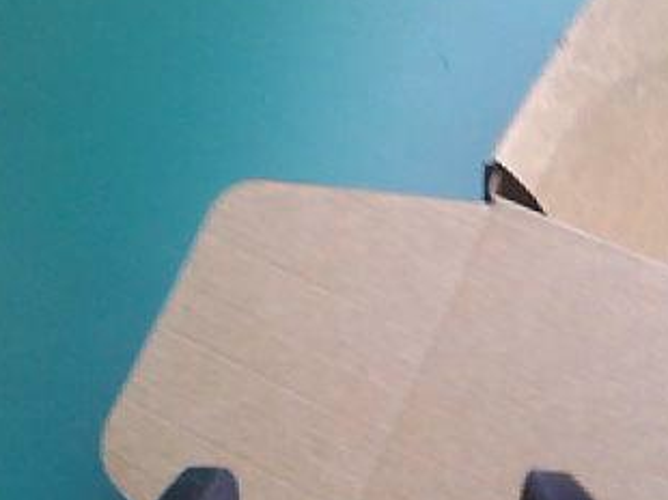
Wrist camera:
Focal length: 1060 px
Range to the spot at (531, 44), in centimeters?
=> 53.7 centimeters
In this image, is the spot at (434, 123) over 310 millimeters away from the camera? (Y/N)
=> Y
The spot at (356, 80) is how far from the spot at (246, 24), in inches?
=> 2.8 inches
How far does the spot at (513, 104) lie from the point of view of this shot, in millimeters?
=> 519 millimeters
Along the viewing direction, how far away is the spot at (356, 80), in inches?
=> 21.0 inches
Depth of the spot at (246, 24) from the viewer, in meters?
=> 0.559 meters
